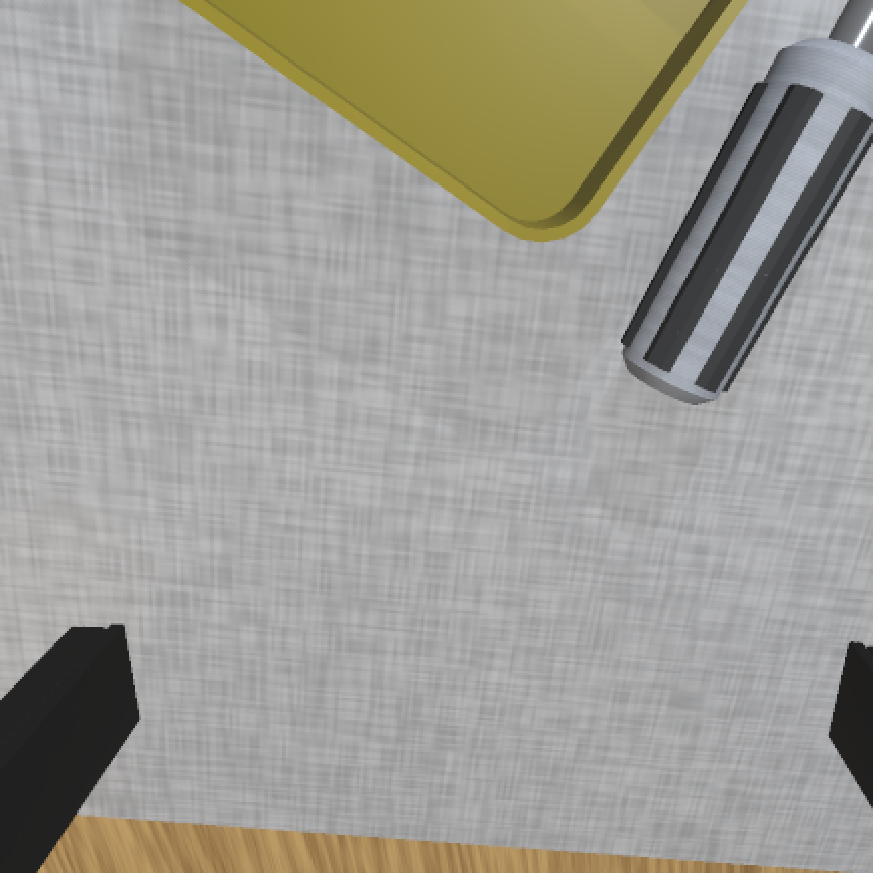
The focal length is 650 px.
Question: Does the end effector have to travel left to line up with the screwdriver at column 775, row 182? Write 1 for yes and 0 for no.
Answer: 0

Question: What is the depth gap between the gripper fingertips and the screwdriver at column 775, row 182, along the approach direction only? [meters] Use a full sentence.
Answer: Along where the gripper points, the separation between its tips and the screwdriver at column 775, row 182 is 0.055 meters.

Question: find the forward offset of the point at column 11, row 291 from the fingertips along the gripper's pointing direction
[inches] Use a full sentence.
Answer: The along-axis distance from the fingertips to the point at column 11, row 291 works out to 3.0 inches.

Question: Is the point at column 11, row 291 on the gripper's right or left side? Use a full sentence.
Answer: With respect to the fingers, the point at column 11, row 291 is located on the left.

